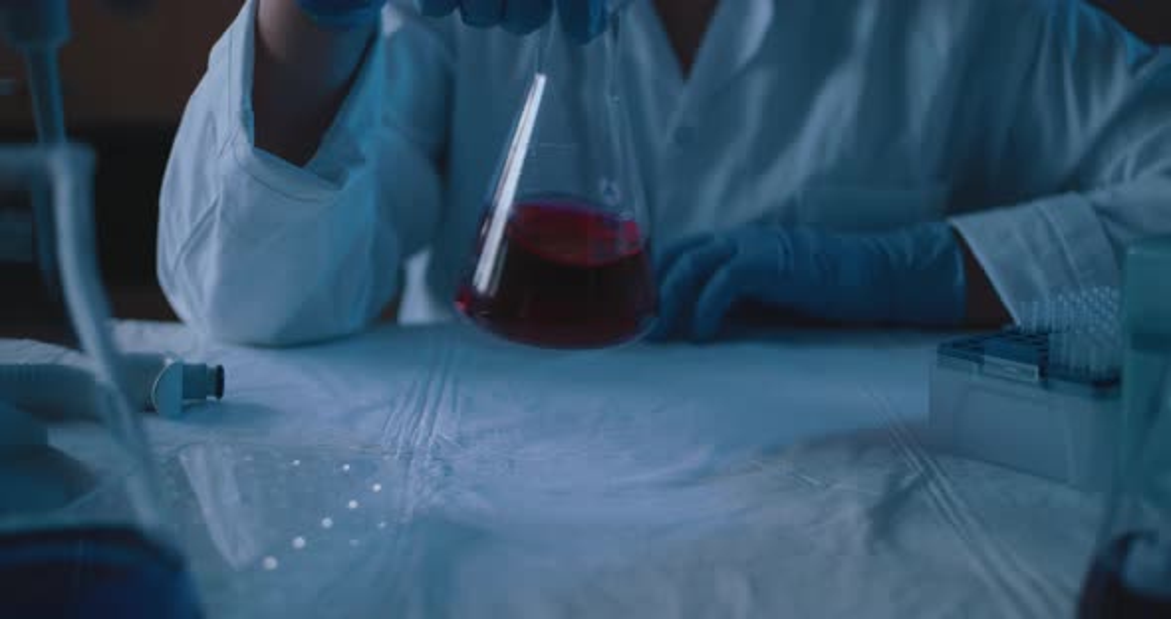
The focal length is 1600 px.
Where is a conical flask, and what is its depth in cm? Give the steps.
Position in the image: (566, 213)
Edge pixels: (554, 348), (614, 14)
Span in pixels = sqrt((614 - 554)^2 + (348 - 14)^2) = 339 px
Real span ≈ 16.5 cm
Distance from the camera = focal length * real span / span in pixels = 1600 * 16.5 / 339 = 77.9 cm
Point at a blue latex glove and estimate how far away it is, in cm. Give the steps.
Position in the image: (816, 278)
Edge pixels: (661, 282), (963, 274)
Span in pixels = sqrt((963 - 661)^2 + (282 - 274)^2) = 302 px
Real span ≈ 19.8 cm
Distance from the camera = focal length * real span / span in pixels = 1600 * 19.8 / 302 = 104.9 cm
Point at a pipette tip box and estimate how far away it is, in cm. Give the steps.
Position in the image: (1025, 407)
Edge pixels: (931, 373), (1114, 441)
Span in pixels = sqrt((1114 - 931)^2 + (441 - 373)^2) = 195 px
Real span ≈ 8.7 cm
Distance from the camera = focal length * real span / span in pixels = 1600 * 8.7 / 195 = 71.4 cm
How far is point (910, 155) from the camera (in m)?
1.179
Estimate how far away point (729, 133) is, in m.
1.180
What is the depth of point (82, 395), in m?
0.550
